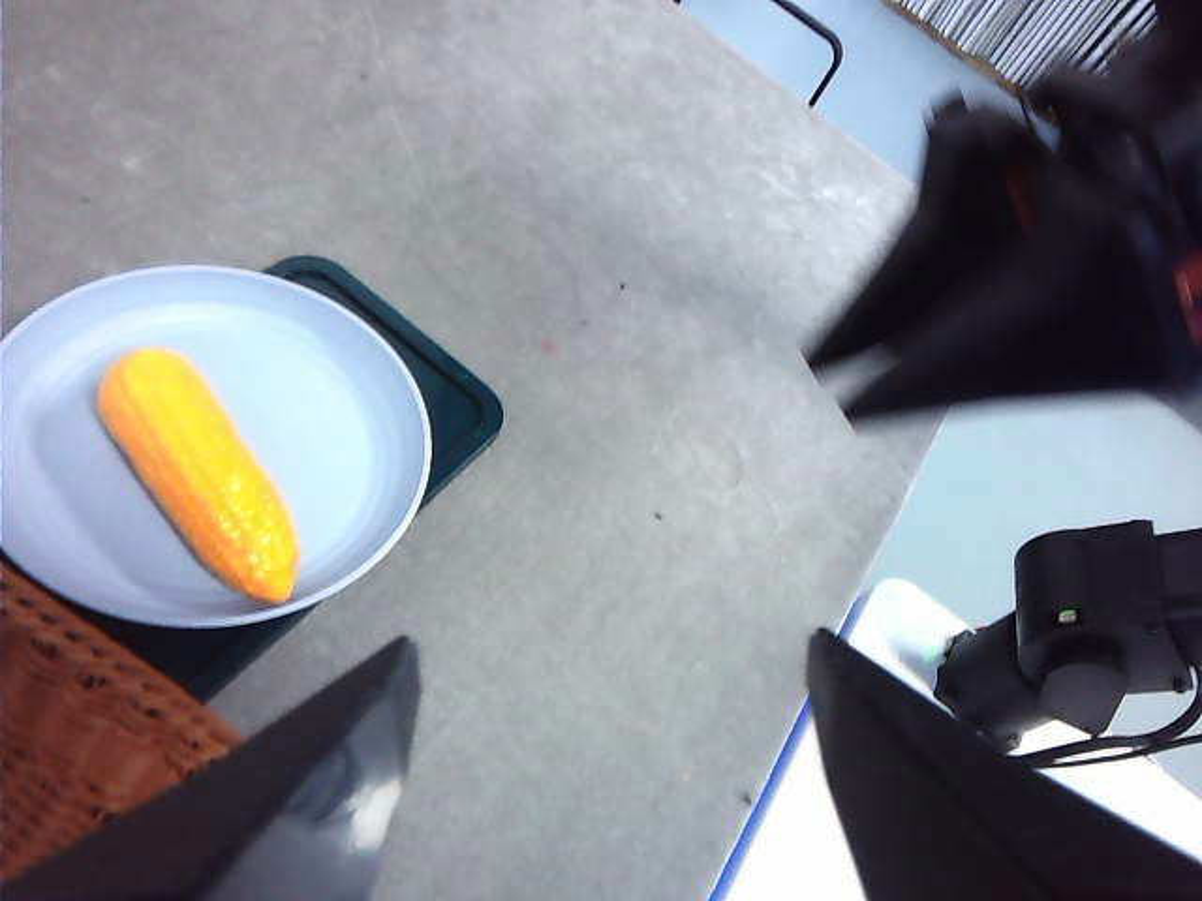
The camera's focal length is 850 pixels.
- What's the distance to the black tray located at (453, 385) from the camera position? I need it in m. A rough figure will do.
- I'd estimate 0.51 m.
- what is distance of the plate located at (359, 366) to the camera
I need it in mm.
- About 487 mm from the camera.
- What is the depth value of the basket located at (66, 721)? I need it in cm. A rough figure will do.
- 31 cm or so.
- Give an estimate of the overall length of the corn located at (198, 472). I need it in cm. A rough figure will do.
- It's about 14 cm long.
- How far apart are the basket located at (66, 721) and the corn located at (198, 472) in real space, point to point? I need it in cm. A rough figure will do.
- Roughly 12 cm.
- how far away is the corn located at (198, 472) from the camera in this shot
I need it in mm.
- Close to 393 mm.
